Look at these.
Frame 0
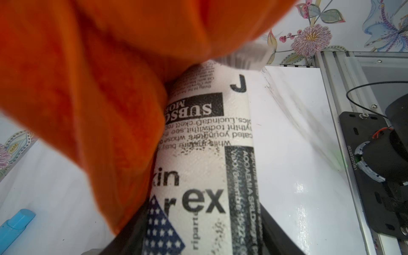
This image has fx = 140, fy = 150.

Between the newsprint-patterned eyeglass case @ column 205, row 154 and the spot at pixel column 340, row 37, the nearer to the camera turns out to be the newsprint-patterned eyeglass case @ column 205, row 154.
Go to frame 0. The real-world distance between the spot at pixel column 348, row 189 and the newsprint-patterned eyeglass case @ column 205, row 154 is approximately 30.5 cm.
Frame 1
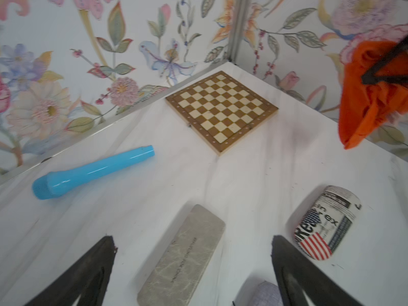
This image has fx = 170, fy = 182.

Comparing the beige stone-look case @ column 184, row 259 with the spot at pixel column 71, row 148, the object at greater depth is the spot at pixel column 71, row 148.
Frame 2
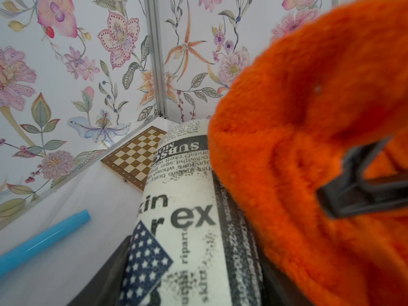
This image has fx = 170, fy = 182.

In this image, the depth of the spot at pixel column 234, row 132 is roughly 6.2 cm.
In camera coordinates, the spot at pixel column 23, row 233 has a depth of 37.0 cm.
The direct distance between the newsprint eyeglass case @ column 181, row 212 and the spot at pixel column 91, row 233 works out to 43.1 cm.
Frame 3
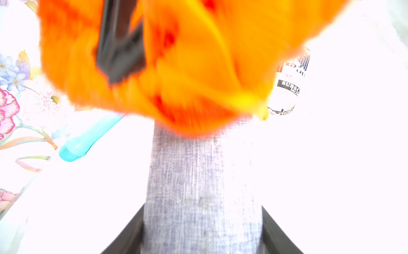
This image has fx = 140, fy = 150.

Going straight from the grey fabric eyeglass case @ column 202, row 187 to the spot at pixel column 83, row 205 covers 38.1 cm.
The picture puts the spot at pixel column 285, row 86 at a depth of 26.2 cm.
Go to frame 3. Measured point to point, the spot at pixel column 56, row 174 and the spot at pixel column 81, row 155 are 9.4 cm apart.
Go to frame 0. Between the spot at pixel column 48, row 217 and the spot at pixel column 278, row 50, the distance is 67.7 cm.
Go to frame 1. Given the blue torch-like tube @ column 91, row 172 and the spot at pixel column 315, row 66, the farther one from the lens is the spot at pixel column 315, row 66.
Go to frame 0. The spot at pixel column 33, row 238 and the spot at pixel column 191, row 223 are 39.0 cm apart.
